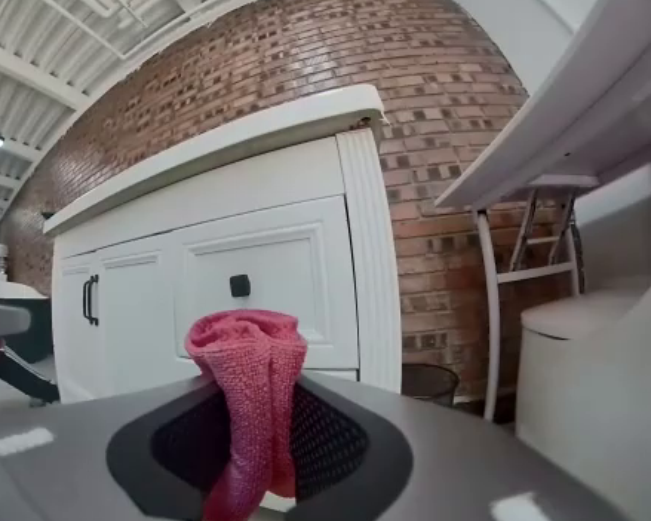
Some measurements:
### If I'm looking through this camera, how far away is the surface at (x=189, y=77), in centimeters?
I'd estimate 97.8 centimeters.

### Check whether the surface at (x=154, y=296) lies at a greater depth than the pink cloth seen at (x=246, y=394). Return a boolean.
True

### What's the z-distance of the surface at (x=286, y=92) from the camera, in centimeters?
85.6 centimeters or so.

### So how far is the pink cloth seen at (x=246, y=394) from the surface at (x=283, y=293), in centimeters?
Around 22.5 centimeters, point to point.

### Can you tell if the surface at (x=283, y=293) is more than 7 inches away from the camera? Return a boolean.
True

